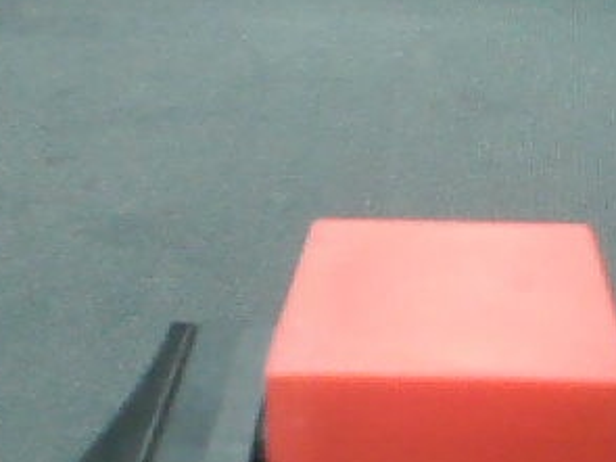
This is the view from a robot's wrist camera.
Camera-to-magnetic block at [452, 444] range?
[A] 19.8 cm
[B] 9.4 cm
[B]
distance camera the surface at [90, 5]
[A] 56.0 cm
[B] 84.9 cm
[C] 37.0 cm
[B]
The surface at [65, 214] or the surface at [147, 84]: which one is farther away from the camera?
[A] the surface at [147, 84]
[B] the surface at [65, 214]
[A]
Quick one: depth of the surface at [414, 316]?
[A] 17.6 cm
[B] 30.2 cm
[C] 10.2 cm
[C]
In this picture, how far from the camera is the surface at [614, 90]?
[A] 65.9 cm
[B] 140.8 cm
[A]
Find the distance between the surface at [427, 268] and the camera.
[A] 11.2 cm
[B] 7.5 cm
[A]
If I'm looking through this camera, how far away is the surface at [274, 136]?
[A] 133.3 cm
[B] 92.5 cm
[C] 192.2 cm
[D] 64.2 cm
[D]
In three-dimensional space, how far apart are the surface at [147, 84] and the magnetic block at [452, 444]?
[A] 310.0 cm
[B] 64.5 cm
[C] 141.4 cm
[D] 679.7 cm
[B]
